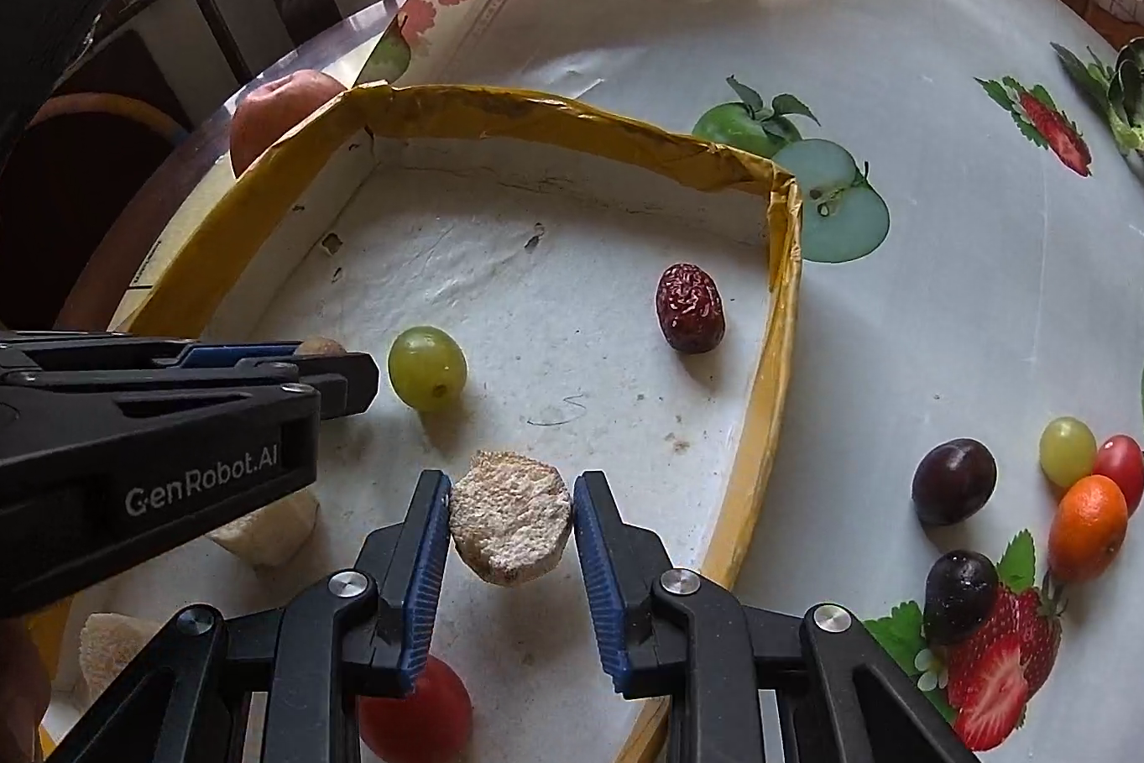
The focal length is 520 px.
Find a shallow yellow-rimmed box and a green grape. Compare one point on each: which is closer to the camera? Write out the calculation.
Shallow yellow-rimmed box: pixel (525, 223), depth ~ 19.5 cm
Green grape: pixel (427, 368), depth ~ 15.0 cm
Comparison: 15.0 < 19.5
Answer: green grape
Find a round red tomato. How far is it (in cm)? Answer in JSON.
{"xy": [418, 731], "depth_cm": 9.3}
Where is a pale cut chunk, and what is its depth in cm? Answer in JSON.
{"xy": [511, 504], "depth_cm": 11.9}
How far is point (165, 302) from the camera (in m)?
0.155
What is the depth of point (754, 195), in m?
0.153
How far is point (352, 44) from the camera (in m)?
0.428
